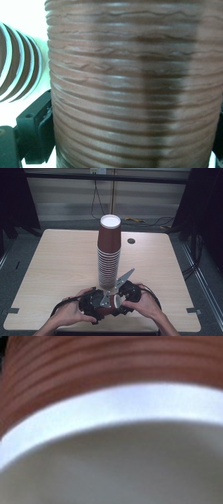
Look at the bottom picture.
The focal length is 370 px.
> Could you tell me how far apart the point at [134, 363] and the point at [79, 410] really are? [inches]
around 0.4 inches
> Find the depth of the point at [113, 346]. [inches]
around 2.4 inches
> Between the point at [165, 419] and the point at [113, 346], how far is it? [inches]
around 0.6 inches
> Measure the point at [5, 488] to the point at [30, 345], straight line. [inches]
around 1.1 inches
